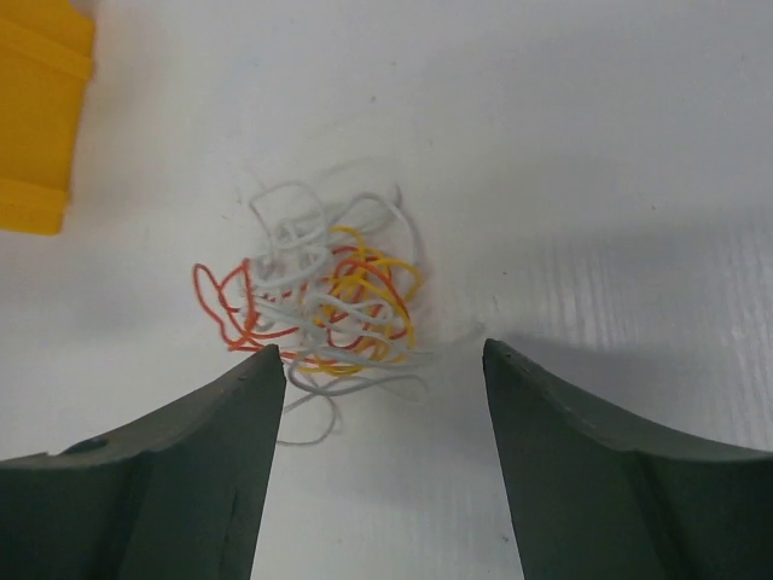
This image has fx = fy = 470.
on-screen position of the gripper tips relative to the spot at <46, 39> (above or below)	below
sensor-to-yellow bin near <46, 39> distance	0.283 meters
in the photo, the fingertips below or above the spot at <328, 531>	above
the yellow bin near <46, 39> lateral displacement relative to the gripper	left by 0.205 meters
